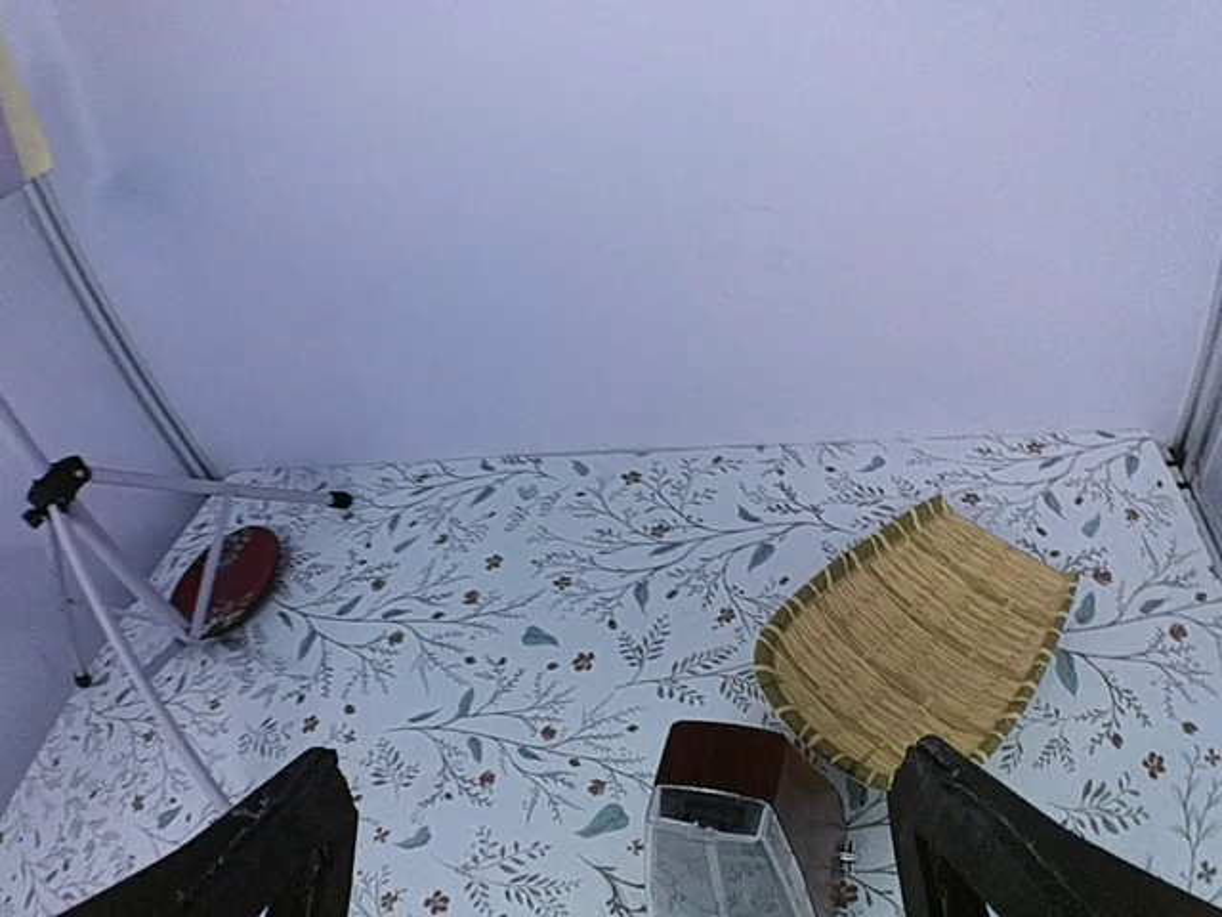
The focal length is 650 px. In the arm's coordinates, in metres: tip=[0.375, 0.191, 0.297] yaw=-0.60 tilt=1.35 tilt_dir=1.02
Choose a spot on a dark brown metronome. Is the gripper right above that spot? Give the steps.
Dark brown metronome: at (736, 841)
Going straight down, the gripper lands: below the image
Gap right in the image ≈ 0.009 m
Gap up in the image ≈ 0.021 m
Image right, in the arm's axes = (cos(yaw), sin(yaw)) = (cos(-0.60), sin(-0.60)) = (0.825, -0.565)
Image up, in the arm's axes = (-sin(yaw), cos(yaw)) = (0.565, 0.825)
Move = gap right × image right + gap up × image up = 0.009 × (0.825, -0.565) + 0.021 × (0.565, 0.825) = (0.019, 0.012) m
Target = tip + move = (0.375, 0.191) + (0.019, 0.012) = (0.394, 0.203) m
Distance to move = √(0.019² + 0.012²) = 0.022 m
Lined up (within 0.02 m)? 0.022 ≥ 0.02, so no
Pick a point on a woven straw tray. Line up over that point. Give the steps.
Woven straw tray: at (927, 640)
Going straight down, the gripper lands: below the image
Gap right in the image ≈ 0.140 m
Gap up in the image ≈ 0.184 m
Image right, in the arm's axes = (cos(yaw), sin(yaw)) = (cos(-0.60), sin(-0.60)) = (0.825, -0.565)
Image up, in the arm's axes = (-sin(yaw), cos(yaw)) = (0.565, 0.825)
Move = gap right × image right + gap up × image up = 0.140 × (0.825, -0.565) + 0.184 × (0.565, 0.825) = (0.219, 0.073) m
Target = tip + move = (0.375, 0.191) + (0.219, 0.073) = (0.594, 0.264) m
Distance to move = √(0.219² + 0.073²) = 0.231 m
Lined up before moving (within 0.02 m)? 0.231 ≥ 0.02, so no
